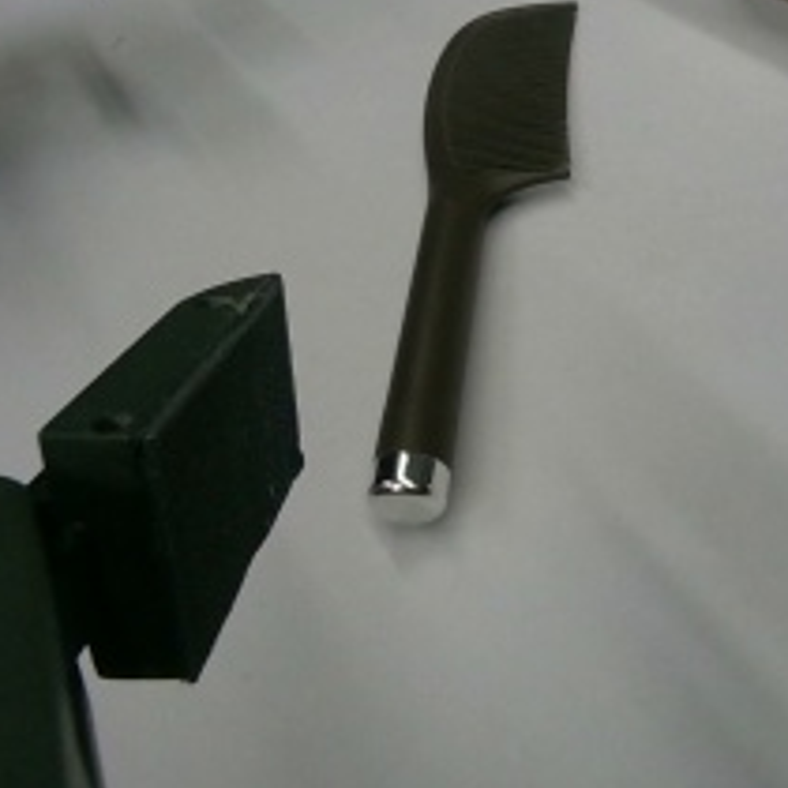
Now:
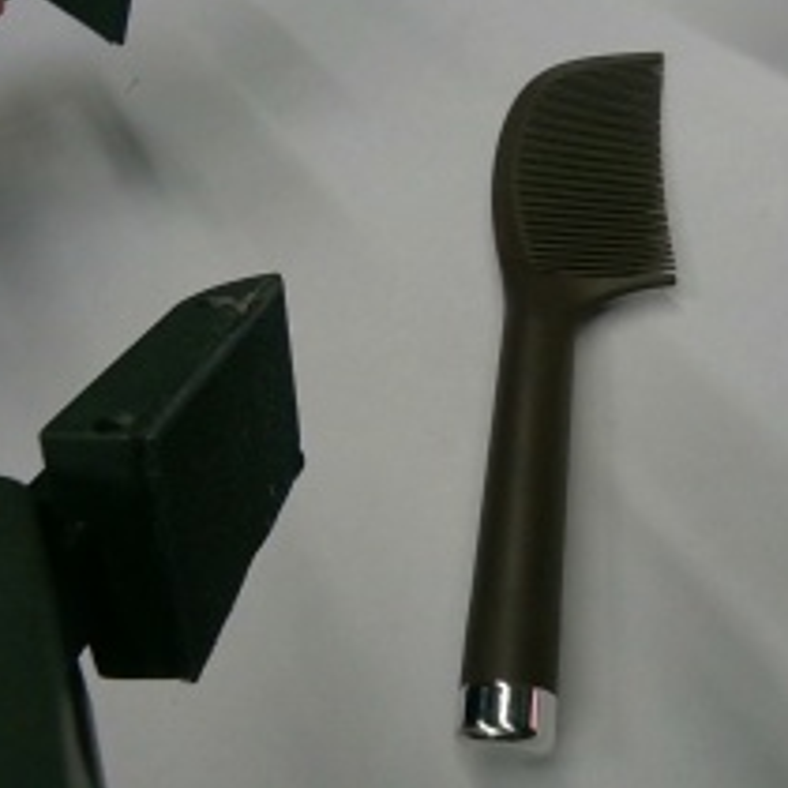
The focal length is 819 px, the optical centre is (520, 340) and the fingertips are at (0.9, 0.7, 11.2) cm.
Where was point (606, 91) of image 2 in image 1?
[526, 33]
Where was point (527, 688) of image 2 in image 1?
[425, 457]
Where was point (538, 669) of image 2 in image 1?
[435, 443]
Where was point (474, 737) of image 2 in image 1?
[380, 493]
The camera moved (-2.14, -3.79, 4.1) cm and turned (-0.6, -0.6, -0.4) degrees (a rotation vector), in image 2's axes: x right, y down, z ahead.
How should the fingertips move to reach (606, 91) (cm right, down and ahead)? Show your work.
Match in image 1: (526, 33)
Lens distortion: small
With the camera's turn undone = (526, 33) rotated by (0.6, 0.6, 0.4) degrees = (537, 23)
Parallax in x = 537 − 606 = -69 px
Pixels from centre = 537 − 520 = 17 px
Depth = (focal length × move right − pixels from centre × move ahead) ÷ parallax = (819 × (-2.14) − 17 × 4.1) ÷ (-69) = (-1752.66 − 69.7) ÷ (-69) = -1822.36 ÷ (-69) = 26.4 cm
Right of the camera = (x − centre x) × depth ÷ focal length = (606 − 520) × 26.4 ÷ 819 = 2.8 cm
Down from the camera = (y − centre y) × depth ÷ focal length = (91 − 340) × 26.4 ÷ 819 = -8.0 cm
From the fingertips = (right, down, depth) − fingertips = (2.8, -8.0, 26.4) − (0.9, 0.7, 11.2) = (1.9, -8.7, 15.2) cm
Between the fingers? no
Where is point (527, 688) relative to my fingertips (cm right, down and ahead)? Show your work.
Match in image 1: (425, 457)
Lens distortion: small
With the camera's turn undone = (425, 457) rotated by (0.6, 0.6, 0.4) degrees = (433, 447)
Parallax in y = 447 − 688 = -241 px
Pixels from centre = 447 − 340 = 107 px
Depth = (focal length × move down − pixels from centre × move ahead) ÷ parallax = (819 × (-3.79) − 107 × 4.1) ÷ (-241) = (-3104.01 − 438.7) ÷ (-241) = -3542.71 ÷ (-241) = 14.7 cm
Right of the camera = (x − centre x) × depth ÷ focal length = (527 − 520) × 14.7 ÷ 819 = 0.1 cm
Down from the camera = (y − centre y) × depth ÷ focal length = (688 − 340) × 14.7 ÷ 819 = 6.2 cm
From the fingertips = (right, down, depth) − fingertips = (0.1, 6.2, 14.7) − (0.9, 0.7, 11.2) = (-0.8, 5.5, 3.5) cm
Between the fingers? no
